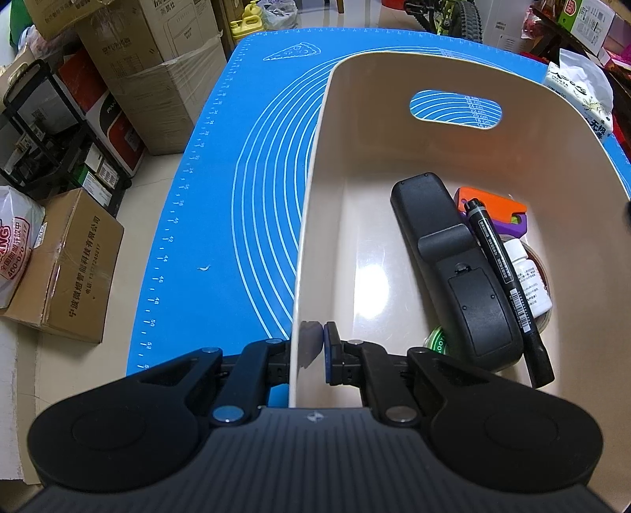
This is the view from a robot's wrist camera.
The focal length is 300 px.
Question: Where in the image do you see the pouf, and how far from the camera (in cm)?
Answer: not in view

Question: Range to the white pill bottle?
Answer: approx. 16.9 centimeters

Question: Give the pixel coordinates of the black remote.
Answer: (453, 272)

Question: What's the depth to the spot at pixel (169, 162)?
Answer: approx. 92.3 centimeters

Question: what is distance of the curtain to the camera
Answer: no curtain in view

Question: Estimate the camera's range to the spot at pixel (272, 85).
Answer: approx. 33.4 centimeters

